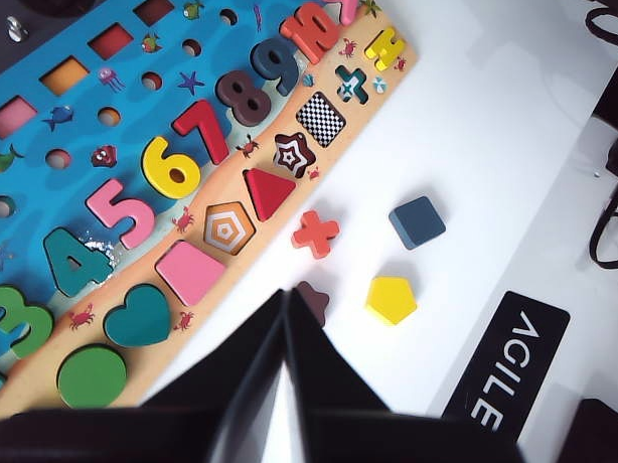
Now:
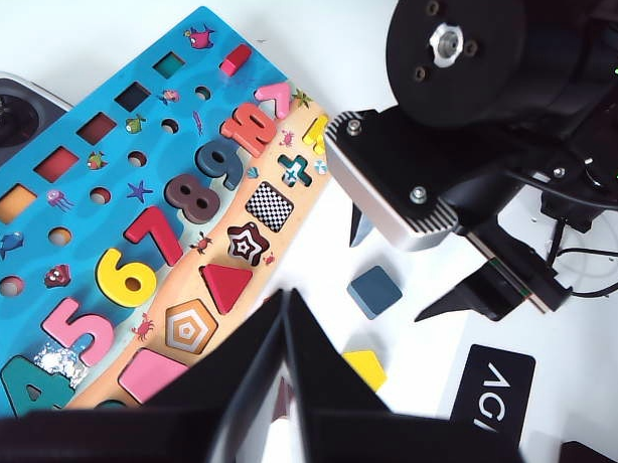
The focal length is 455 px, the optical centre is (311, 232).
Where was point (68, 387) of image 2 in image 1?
[107, 264]
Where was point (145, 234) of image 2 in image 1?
[193, 127]
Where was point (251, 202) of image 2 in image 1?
[302, 112]
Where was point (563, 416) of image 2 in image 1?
[587, 374]
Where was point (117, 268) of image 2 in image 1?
[163, 157]
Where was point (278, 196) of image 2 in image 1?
[330, 110]
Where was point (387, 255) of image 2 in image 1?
[435, 186]
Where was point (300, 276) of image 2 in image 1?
[343, 195]
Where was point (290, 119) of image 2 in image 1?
[354, 27]
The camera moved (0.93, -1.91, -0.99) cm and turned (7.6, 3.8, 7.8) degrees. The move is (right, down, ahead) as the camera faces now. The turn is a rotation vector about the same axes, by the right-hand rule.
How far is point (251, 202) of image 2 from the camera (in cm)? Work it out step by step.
Match in image 1: (302, 112)
Lens distortion: small
With the camera's turn undone = (302, 112) rotated by (-7.6, -3.8, -7.8) degrees = (261, 178)
Shift in y = 178 - 202 = -24 px
Pixels from centre = 178 - 232 = -54 px
Depth = (focal length · move down - pixels from centre · move ahead) / shift = (455 · (-1.91) - (-54) · (-0.99)) / (-24) = (-869.05 - 53.46) / (-24) = -922.51 / (-24) = 38.4 cm
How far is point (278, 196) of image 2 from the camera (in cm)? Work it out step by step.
Match in image 1: (330, 110)
Lens distortion: small
With the camera's turn undone = (330, 110) rotated by (-7.6, -3.8, -7.8) degrees = (287, 173)
Shift in y = 173 - 196 = -23 px
Pixels from centre = 173 - 232 = -59 px
Depth = (focal length · move down - pixels from centre · move ahead) / shift = (455 · (-1.91) - (-59) · (-0.99)) / (-23) = (-869.05 - 58.41) / (-23) = -927.46 / (-23) = 40.3 cm
